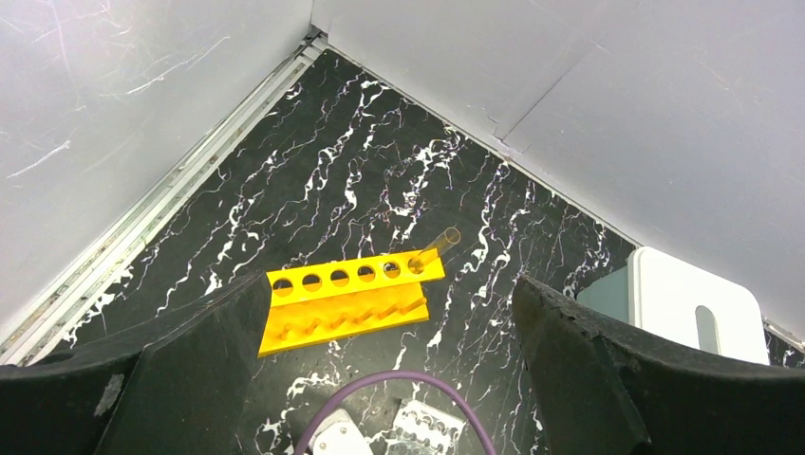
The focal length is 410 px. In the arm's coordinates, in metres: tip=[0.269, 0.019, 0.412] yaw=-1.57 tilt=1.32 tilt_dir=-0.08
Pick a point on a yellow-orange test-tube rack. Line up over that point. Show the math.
Yellow-orange test-tube rack: pixel (365, 308)
Spot straight below the gripper: (285, 376)
Error right in the picture ≈ 0.089 m
Error up in the picture ≈ 0.086 m
Picture right, in the arm's axes = (cos(yaw), sin(yaw)) = (cos(-1.57), sin(-1.57)) = (0.001, -1.000)
Picture up, in the arm's axes = (-sin(yaw), cos(yaw)) = (1.000, 0.001)
Move = error right × picture right + error up × picture up = 0.089 × (0.001, -1.000) + 0.086 × (1.000, 0.001) = (0.086, -0.089) m
New position = tip + move = (0.269, 0.019) + (0.086, -0.089) = (0.355, -0.070) m
Length of the move = √(0.086² + (-0.089)²) = 0.124 m
Lined up already (within 0.02 m)? 0.124 ≥ 0.02, so no
